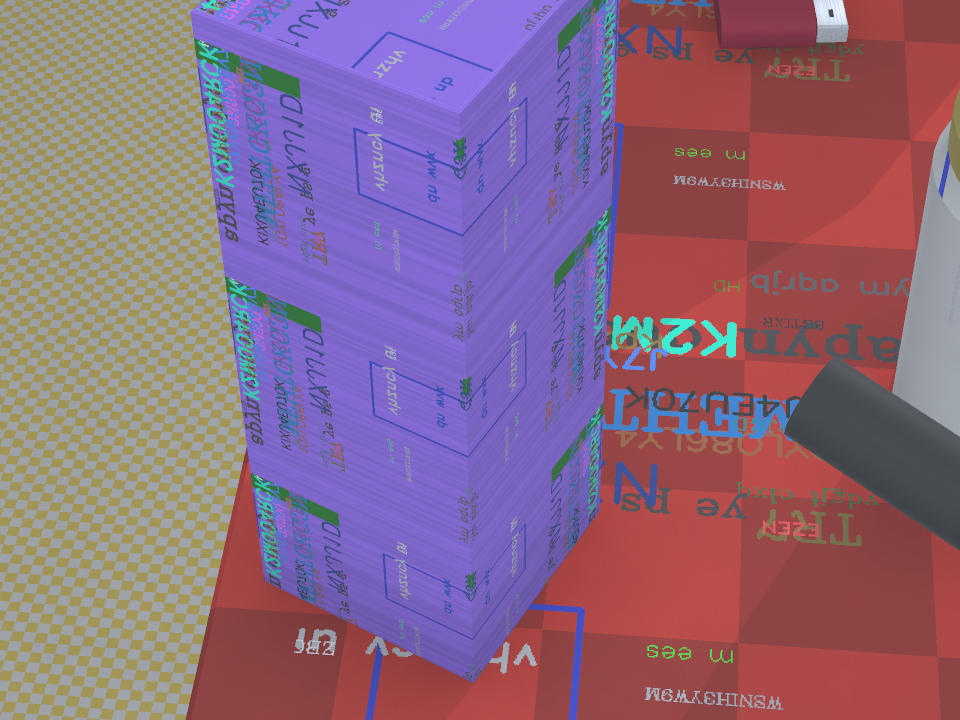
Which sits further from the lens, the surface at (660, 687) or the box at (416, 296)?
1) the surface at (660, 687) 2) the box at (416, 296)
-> 1) the surface at (660, 687)
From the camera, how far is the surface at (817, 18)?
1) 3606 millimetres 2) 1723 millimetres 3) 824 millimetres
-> 3) 824 millimetres
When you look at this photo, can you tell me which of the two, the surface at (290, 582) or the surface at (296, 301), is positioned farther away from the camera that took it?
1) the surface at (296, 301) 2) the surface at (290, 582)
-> 2) the surface at (290, 582)
